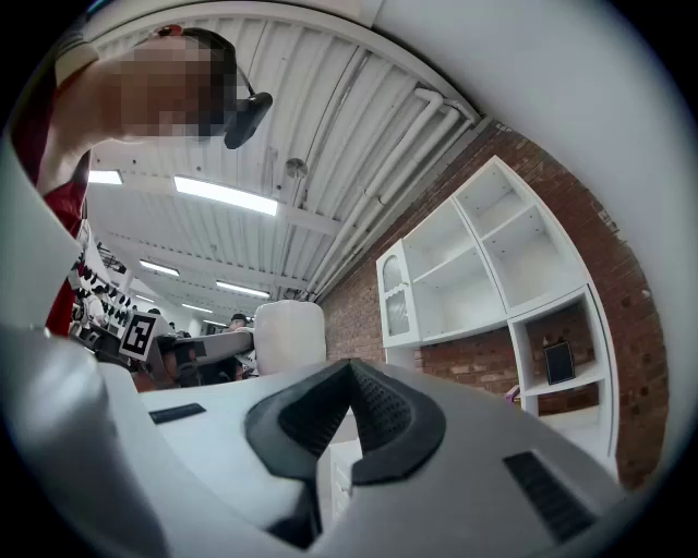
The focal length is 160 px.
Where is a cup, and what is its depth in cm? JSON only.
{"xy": [289, 335], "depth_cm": 18.2}
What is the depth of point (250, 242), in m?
2.497
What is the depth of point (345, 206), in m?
1.969
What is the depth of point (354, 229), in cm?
196.7
